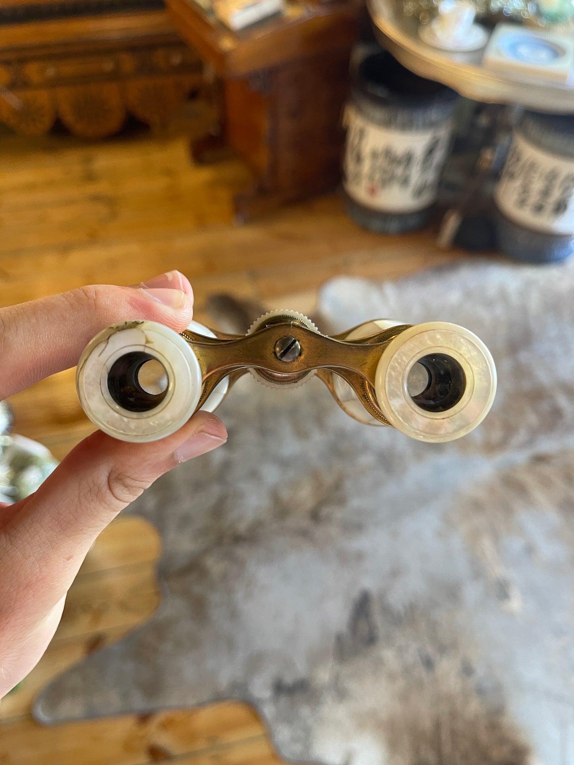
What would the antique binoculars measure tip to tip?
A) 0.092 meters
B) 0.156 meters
A
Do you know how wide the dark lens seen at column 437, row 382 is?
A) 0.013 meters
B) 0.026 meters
A
